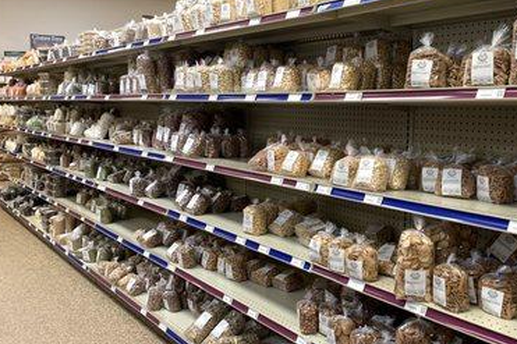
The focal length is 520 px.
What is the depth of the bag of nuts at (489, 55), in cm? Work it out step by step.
Edges: (500, 23), (500, 86)
Actual size ≈ 20.0 cm
Size in the image = 86 - 23 = 63 px
Depth = focal length · actual size / size in the image = 520 · 20.0 / 63 = 165.1 cm
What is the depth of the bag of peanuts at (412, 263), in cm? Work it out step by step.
Edges: (419, 216), (410, 300)
Actual size ≈ 30.8 cm
Size in the image = √((419 - 410)² + (300 - 216)²) = 84 px
Depth = focal length · actual size / size in the image = 520 · 30.8 / 84 = 190.7 cm
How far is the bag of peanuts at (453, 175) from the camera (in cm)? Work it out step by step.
Edges: (459, 151), (459, 198)
Actual size ≈ 18.0 cm
Size in the image = 198 - 151 = 47 px
Depth = focal length · actual size / size in the image = 520 · 18.0 / 47 = 199.1 cm
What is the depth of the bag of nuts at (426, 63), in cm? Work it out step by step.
Edges: (426, 32), (426, 88)
Actual size ≈ 20.6 cm
Size in the image = 88 - 32 = 56 px
Depth = focal length · actual size / size in the image = 520 · 20.6 / 56 = 191.3 cm
